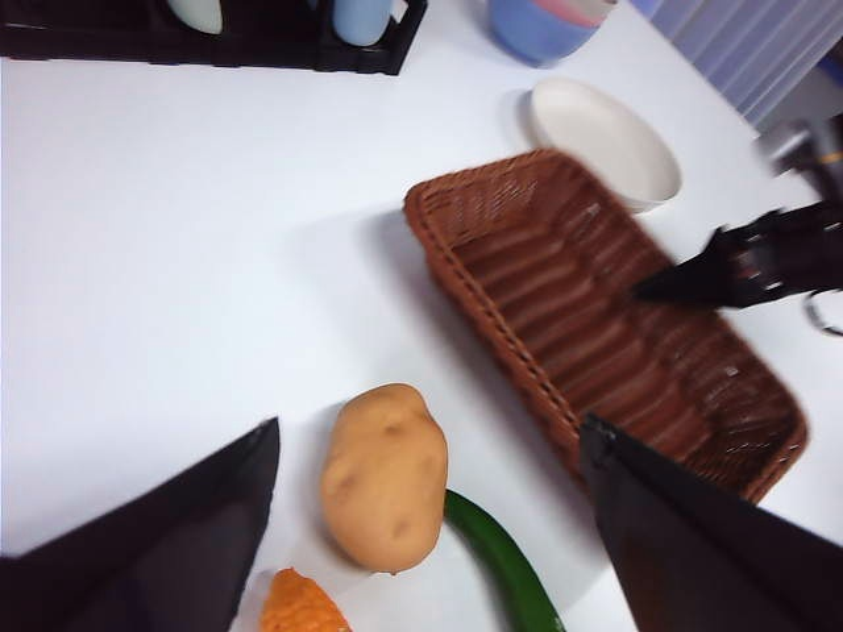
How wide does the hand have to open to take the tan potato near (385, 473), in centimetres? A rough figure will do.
About 6 centimetres

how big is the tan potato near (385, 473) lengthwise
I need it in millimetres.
About 93 millimetres

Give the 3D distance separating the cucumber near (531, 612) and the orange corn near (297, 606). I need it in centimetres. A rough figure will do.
About 13 centimetres

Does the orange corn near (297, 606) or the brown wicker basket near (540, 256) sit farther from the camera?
The brown wicker basket

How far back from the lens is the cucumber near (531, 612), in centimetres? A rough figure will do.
About 32 centimetres

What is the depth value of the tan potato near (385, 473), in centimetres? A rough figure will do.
About 29 centimetres

